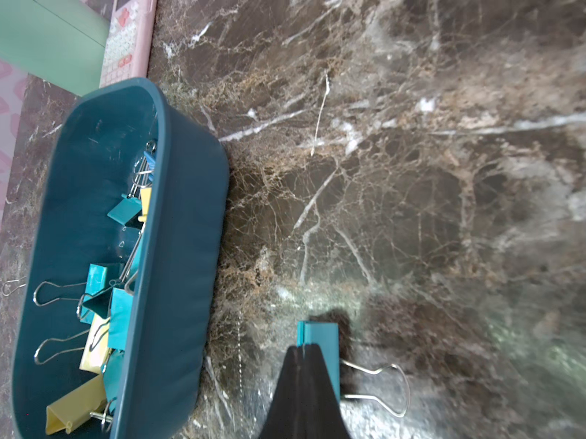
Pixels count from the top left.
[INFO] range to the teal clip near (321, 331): 13.4 centimeters
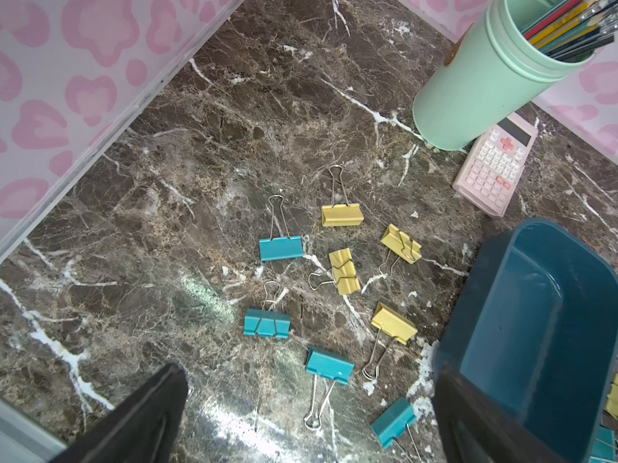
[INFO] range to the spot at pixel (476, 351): 33.7 centimeters
